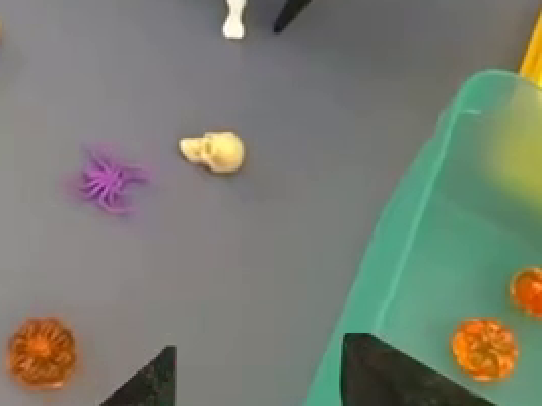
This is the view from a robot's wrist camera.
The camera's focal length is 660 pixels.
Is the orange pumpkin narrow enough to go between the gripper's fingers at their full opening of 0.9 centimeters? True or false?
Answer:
False.
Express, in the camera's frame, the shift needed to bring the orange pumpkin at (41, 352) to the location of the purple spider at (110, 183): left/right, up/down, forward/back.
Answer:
Right 1.9 centimeters; up 5.9 centimeters; forward 3.4 centimeters.
